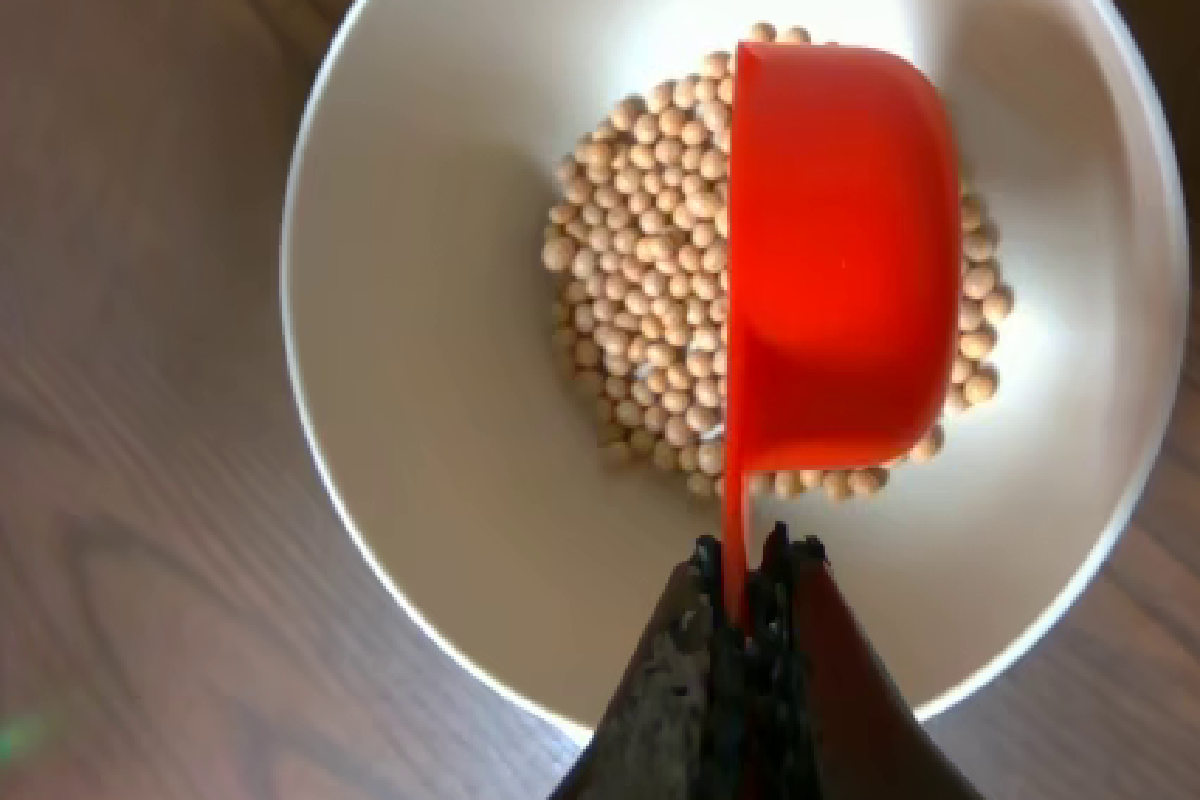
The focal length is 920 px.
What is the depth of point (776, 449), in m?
0.097
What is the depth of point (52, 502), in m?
0.369
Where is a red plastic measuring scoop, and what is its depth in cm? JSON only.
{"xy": [840, 184], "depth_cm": 9.7}
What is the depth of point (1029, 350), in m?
0.190
